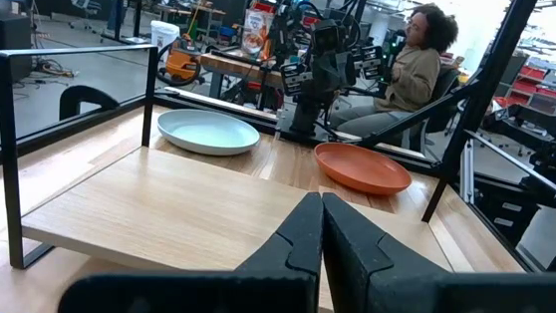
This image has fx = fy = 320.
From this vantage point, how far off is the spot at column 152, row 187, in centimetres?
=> around 36.5 centimetres
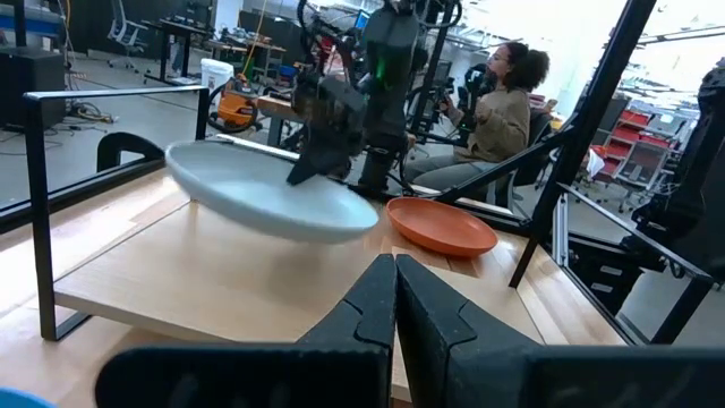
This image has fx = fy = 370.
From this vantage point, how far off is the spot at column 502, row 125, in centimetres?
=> around 187.0 centimetres
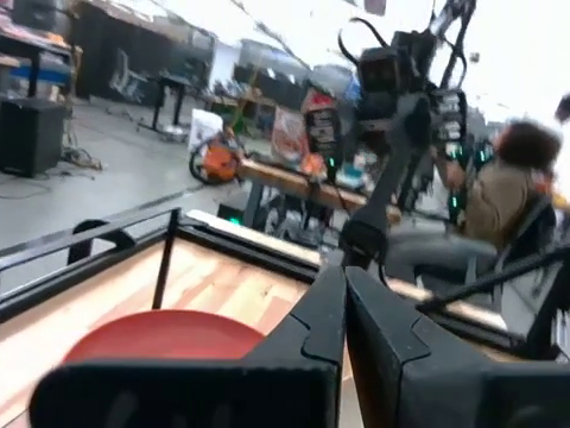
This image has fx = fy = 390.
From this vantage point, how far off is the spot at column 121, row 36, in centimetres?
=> around 524.4 centimetres
